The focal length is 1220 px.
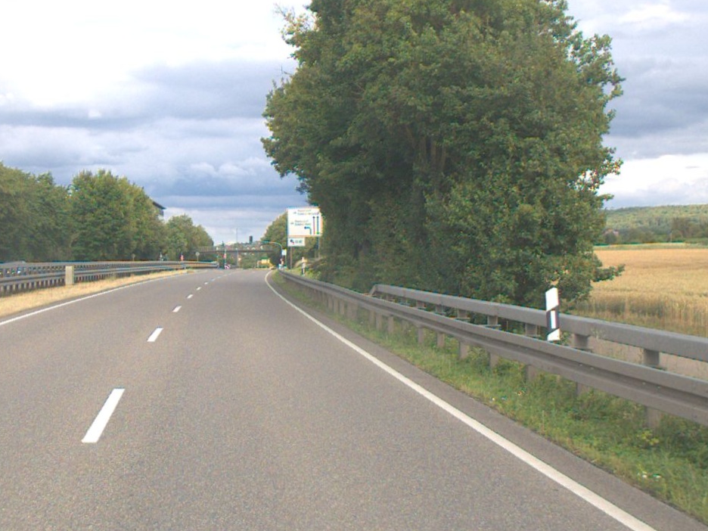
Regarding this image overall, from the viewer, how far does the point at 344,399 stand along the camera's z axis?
1312 centimetres

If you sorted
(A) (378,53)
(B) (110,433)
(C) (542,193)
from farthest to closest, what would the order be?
(A) (378,53) → (C) (542,193) → (B) (110,433)

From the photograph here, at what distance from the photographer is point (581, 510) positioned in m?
7.65

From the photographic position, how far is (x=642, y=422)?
433 inches

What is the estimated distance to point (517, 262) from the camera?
24.8 m

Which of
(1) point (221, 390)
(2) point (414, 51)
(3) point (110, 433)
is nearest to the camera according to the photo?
(3) point (110, 433)

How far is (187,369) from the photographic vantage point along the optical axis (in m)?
16.2

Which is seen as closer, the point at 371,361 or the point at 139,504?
the point at 139,504

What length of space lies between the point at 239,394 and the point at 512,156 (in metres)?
15.7

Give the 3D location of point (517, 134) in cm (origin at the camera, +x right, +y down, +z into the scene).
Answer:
(330, -256, 2548)

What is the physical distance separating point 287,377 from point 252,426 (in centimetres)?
462

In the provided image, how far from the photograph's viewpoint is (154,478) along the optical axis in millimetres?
8427

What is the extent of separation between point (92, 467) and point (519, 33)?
68.7ft

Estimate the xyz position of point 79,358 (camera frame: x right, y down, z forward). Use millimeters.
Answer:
(-4043, 1309, 17754)

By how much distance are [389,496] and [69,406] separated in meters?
5.13

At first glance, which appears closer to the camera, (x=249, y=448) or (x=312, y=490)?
(x=312, y=490)

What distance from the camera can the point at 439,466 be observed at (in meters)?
9.14

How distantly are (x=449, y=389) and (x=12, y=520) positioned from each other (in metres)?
8.20

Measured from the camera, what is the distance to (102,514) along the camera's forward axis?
23.4ft

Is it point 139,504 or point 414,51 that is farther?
point 414,51

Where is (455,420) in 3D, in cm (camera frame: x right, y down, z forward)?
(94, 139, 1169)

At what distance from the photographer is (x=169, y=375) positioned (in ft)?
50.5

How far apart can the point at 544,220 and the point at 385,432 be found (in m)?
16.4
